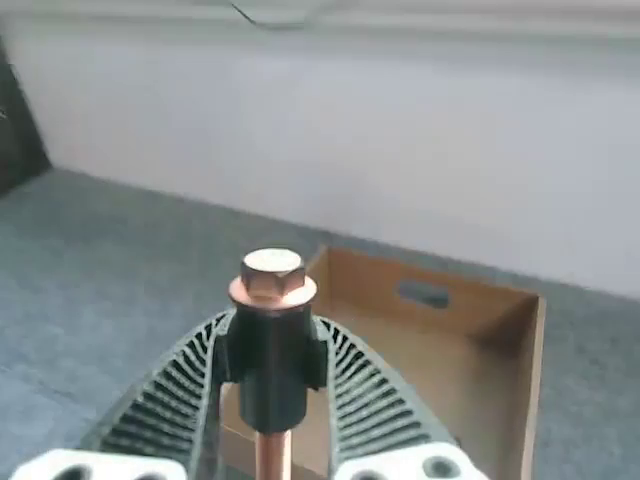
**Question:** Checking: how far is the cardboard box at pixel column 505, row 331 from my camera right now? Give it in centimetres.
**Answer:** The camera is 38.3 cm from the cardboard box at pixel column 505, row 331.

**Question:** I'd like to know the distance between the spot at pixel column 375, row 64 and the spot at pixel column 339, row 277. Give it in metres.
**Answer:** Straight line: 0.202 m.

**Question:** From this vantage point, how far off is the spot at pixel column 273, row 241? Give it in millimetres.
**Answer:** Its depth is about 551 mm.

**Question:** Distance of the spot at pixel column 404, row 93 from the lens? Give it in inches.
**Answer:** Close to 16.6 in.

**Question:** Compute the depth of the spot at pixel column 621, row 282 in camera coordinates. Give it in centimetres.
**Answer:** 42.8 cm.

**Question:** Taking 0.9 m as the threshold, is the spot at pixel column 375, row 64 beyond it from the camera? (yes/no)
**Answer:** No.

